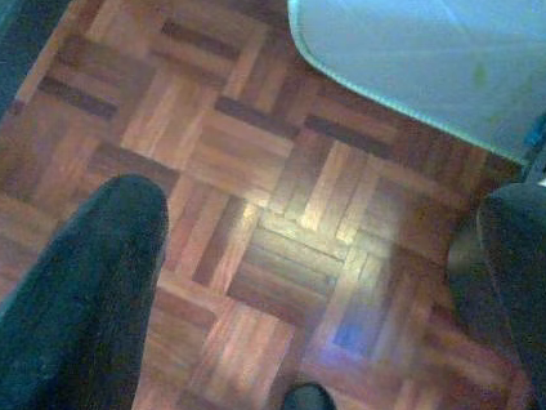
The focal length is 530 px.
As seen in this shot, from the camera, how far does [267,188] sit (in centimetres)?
69.5

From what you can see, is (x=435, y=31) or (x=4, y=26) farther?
(x=4, y=26)

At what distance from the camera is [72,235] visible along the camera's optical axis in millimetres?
77

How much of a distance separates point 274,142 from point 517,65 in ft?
1.09

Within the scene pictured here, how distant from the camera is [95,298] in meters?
0.07

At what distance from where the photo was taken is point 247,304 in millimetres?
672

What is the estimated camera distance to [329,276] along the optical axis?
676 millimetres

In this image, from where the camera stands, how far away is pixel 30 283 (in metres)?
0.07

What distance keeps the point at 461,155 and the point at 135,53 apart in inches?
18.39

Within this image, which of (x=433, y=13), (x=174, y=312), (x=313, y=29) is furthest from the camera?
(x=174, y=312)

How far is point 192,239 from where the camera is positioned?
0.69 metres

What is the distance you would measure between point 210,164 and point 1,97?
0.949 feet

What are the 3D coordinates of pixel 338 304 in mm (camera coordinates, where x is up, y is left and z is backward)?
(-126, -82, -670)

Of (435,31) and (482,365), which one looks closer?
(435,31)

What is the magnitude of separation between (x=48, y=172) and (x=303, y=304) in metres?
0.38

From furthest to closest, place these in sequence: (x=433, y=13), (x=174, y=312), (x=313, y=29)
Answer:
(x=174, y=312)
(x=313, y=29)
(x=433, y=13)

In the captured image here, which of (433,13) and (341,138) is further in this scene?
(341,138)

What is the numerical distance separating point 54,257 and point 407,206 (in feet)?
2.12

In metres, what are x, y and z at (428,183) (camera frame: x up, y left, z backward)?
(0.028, -0.204, -0.684)

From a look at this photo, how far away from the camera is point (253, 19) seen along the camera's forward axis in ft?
2.40

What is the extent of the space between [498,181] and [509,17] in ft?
1.05

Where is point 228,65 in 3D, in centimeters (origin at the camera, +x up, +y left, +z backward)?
(19.4, 6.2, -72.2)

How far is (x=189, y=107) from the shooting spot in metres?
0.71
